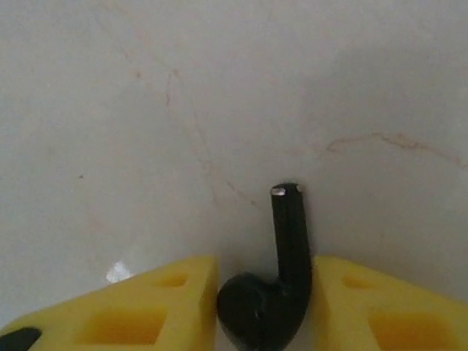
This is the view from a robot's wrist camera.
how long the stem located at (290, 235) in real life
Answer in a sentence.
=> Physically, the stem located at (290, 235) is about 2.0 cm in length.
